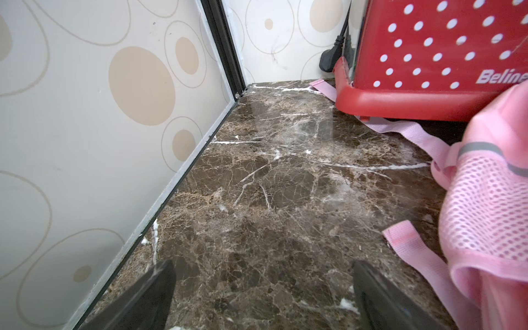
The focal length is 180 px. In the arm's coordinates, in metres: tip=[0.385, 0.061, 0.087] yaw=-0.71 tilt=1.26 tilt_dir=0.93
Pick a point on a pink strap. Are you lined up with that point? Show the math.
Pink strap: at (408, 134)
Going straight down, the gripper lands at: (282, 303)
Gap right in the image ≈ 0.157 m
Gap up in the image ≈ 0.136 m
Image right, in the arm's axes = (cos(yaw), sin(yaw)) = (cos(-0.71), sin(-0.71)) = (0.758, -0.652)
Image up, in the arm's axes = (-sin(yaw), cos(yaw)) = (0.652, 0.758)
Move = gap right × image right + gap up × image up = 0.157 × (0.758, -0.652) + 0.136 × (0.652, 0.758) = (0.208, 0.001) m
Goal = tip + move = (0.385, 0.061) + (0.208, 0.001) = (0.593, 0.062) m
Length of the move = √(0.208² + 0.001²) = 0.208 m
Lined up (within 0.02 m)? 0.208 ≥ 0.02, so no
